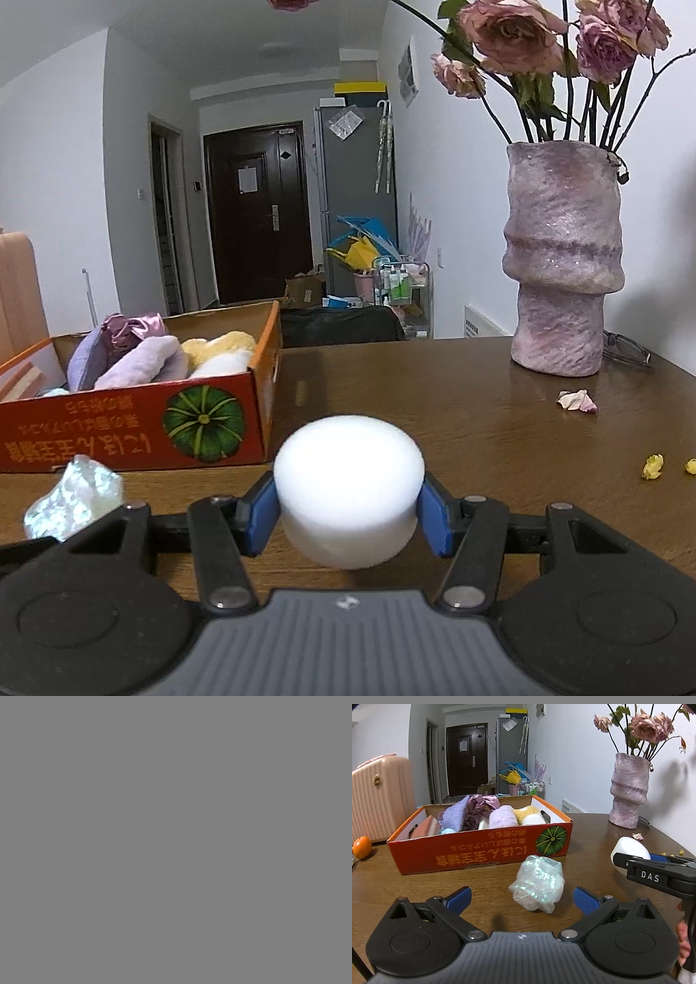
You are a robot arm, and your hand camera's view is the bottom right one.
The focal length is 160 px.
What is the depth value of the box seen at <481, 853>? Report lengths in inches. 9.8 in
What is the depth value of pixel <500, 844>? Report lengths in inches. 9.8 in
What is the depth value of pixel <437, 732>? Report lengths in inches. 103.4 in
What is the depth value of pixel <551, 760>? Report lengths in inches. 60.7 in
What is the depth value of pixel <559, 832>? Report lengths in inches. 10.5 in
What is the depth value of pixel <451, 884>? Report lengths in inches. 8.8 in
